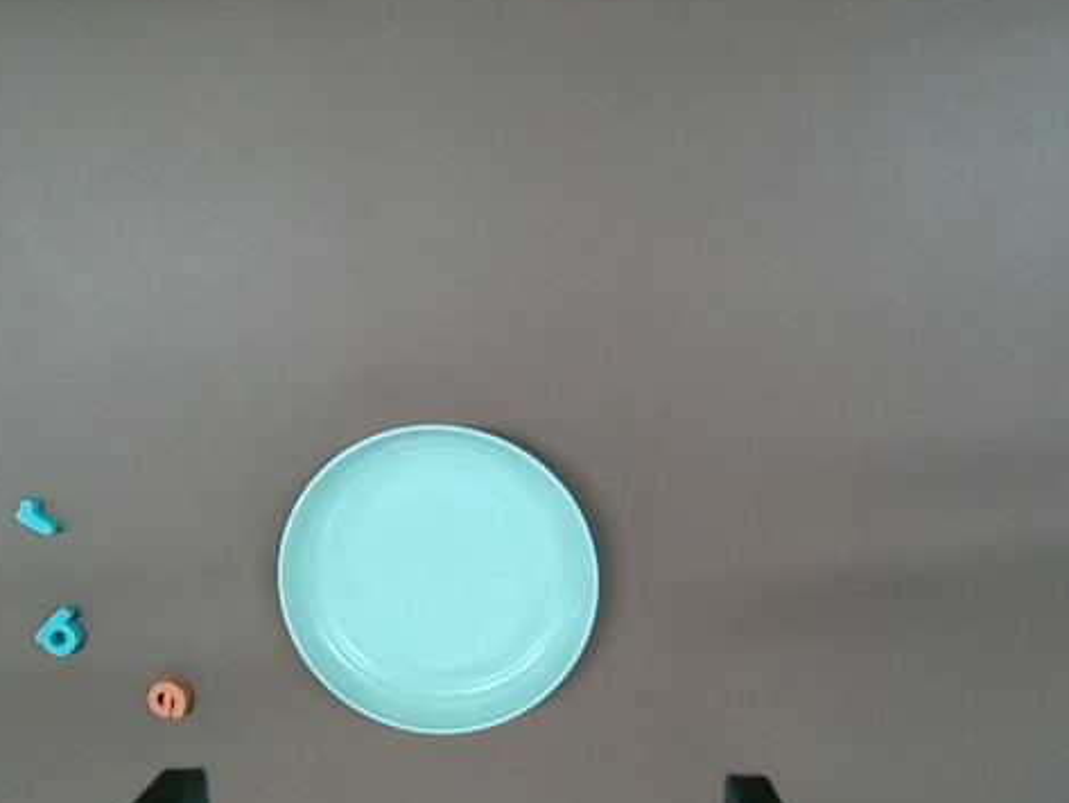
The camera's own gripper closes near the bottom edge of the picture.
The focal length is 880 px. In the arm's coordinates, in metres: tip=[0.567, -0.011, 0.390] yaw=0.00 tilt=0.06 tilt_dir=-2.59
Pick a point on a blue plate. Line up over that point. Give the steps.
Blue plate: at (439, 557)
Going straight down, the gripper lands at: (542, 483)
Gap right in the picture ~ -0.067 m
Gap up in the picture ~ -0.050 m
Picture right, in the arm's axes = (cos(yaw), sin(yaw)) = (cos(0.00), sin(0.00)) = (1.000, 0.000)
Picture up, in the arm's axes = (-sin(yaw), cos(yaw)) = (0.000, 1.000)
Move = gap right * picture right + gap up * picture up = -0.067 * (1.000, 0.000) + (-0.050) * (0.000, 1.000) = (-0.067, -0.050) m
Goal = tip + move = (0.567, -0.011) + (-0.067, -0.050) = (0.500, -0.061) m
Length of the move = sqrt((-0.067)**2 + (-0.050)**2) = 0.084 m
Lined up already (within 0.02 m)? 0.084 >= 0.02, so no
